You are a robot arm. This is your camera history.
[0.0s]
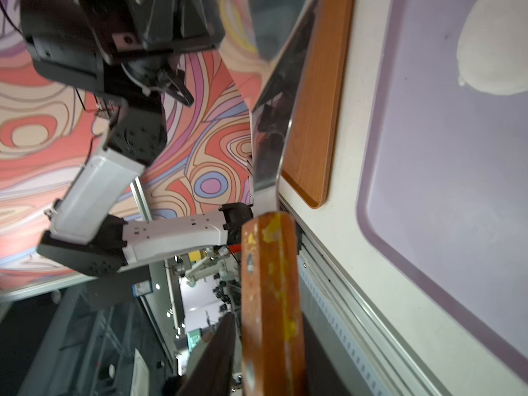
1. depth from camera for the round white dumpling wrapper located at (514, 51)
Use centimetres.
approx. 13.2 cm
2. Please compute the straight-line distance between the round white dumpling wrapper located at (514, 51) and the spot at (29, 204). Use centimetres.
approx. 97.3 cm
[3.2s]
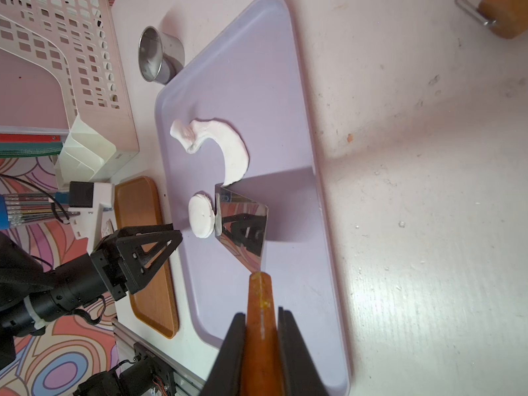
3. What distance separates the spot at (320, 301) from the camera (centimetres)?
approx. 22.6 cm
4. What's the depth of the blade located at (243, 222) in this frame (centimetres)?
approx. 24.0 cm
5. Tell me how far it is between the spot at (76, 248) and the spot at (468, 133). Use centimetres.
approx. 93.7 cm
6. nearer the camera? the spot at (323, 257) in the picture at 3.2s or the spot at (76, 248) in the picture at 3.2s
the spot at (323, 257) in the picture at 3.2s
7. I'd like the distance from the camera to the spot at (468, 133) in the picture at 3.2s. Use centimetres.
approx. 14.5 cm
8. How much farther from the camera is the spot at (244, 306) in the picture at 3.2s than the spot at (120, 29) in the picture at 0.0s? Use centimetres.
12.3 cm
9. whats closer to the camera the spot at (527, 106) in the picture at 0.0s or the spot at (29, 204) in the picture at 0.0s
the spot at (527, 106) in the picture at 0.0s
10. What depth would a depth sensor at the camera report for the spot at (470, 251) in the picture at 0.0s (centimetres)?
approx. 17.3 cm
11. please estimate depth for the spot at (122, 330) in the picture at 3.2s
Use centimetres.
approx. 68.0 cm
